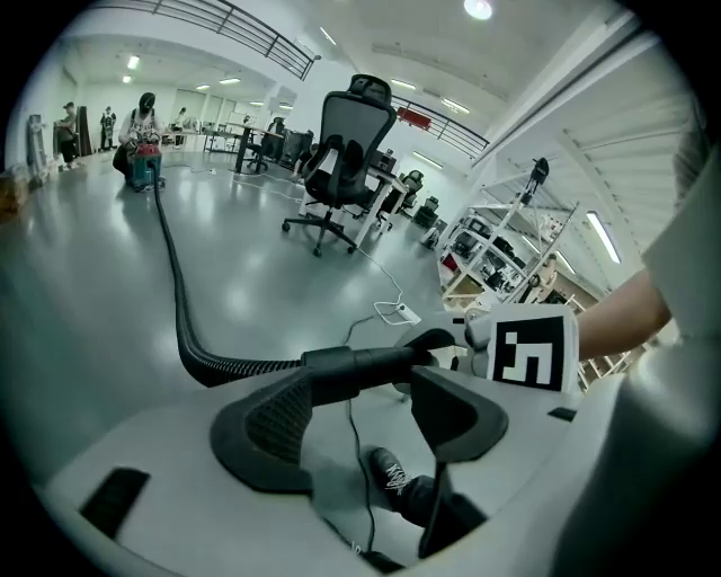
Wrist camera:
| point <370, 204> z-depth | 1.3 m. |
| depth to point <264, 214> | 1.4 m. |
| point <370, 204> to point <325, 335> straight line | 1.0 m. |
| point <236, 286> depth (from camera) | 0.7 m. |
| sensor-to-point <338, 182> distance | 1.0 m. |
| depth of point <325, 335> | 0.8 m. |
| point <301, 245> → point <236, 286> length | 0.7 m. |
| d_depth(point <295, 132>, point <301, 245>) | 2.2 m. |
